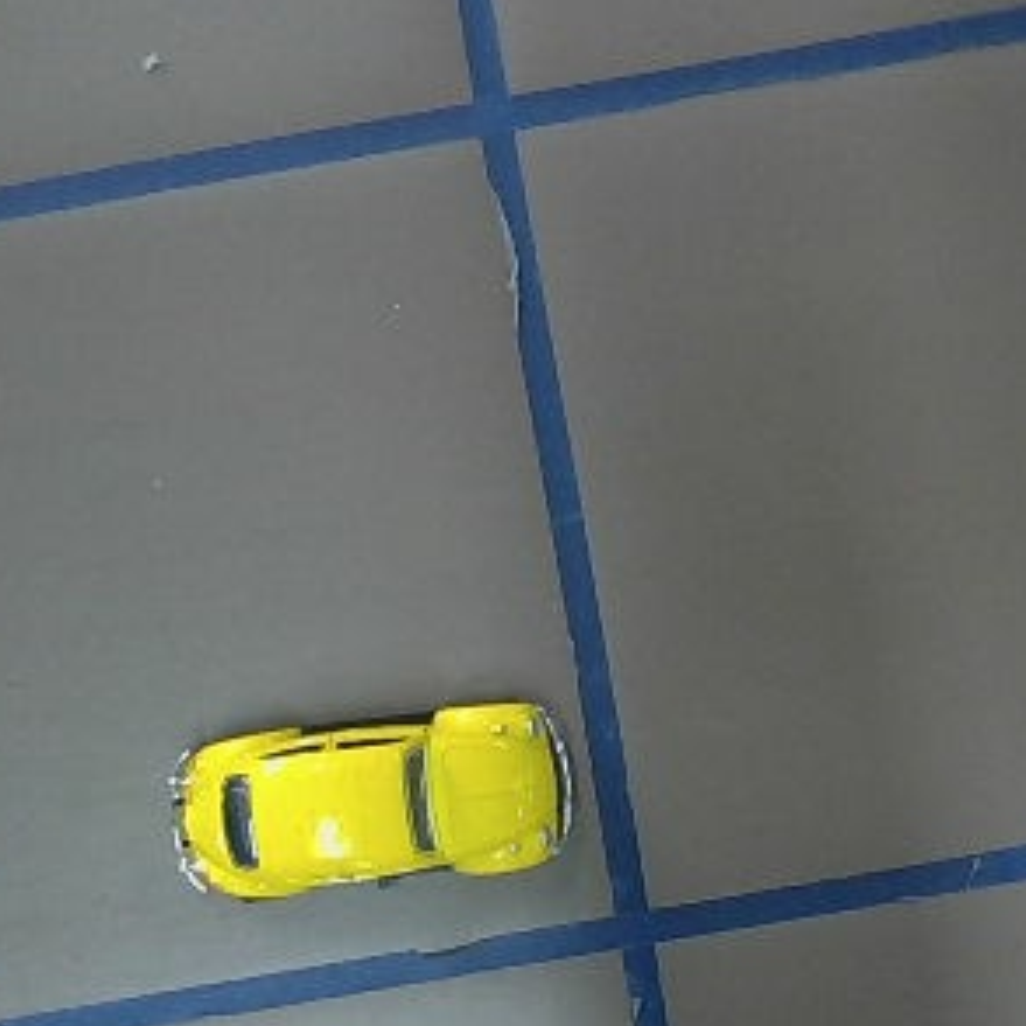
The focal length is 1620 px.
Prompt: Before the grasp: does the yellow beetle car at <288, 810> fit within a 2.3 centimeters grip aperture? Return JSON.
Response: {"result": false}

